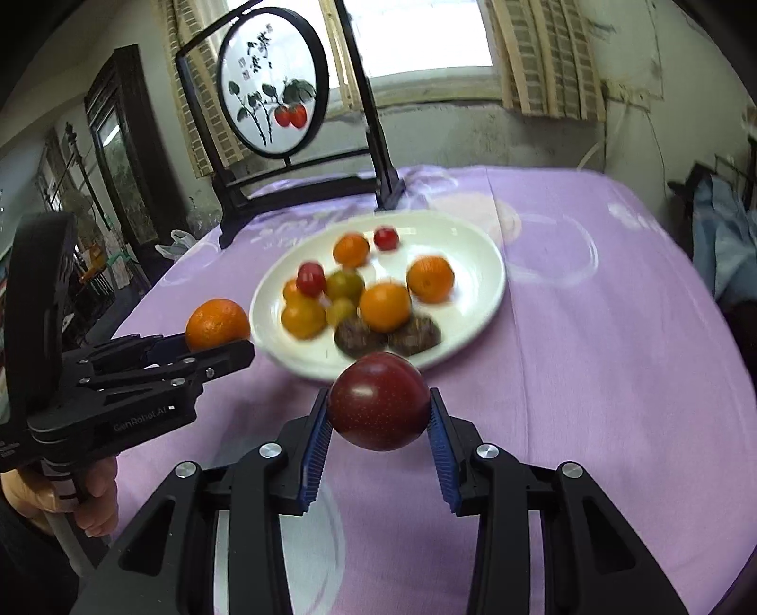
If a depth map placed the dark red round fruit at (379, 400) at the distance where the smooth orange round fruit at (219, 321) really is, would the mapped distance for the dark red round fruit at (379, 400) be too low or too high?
too high
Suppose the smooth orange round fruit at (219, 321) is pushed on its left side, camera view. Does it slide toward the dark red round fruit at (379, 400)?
yes
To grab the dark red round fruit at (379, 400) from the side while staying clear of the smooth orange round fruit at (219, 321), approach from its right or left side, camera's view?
right
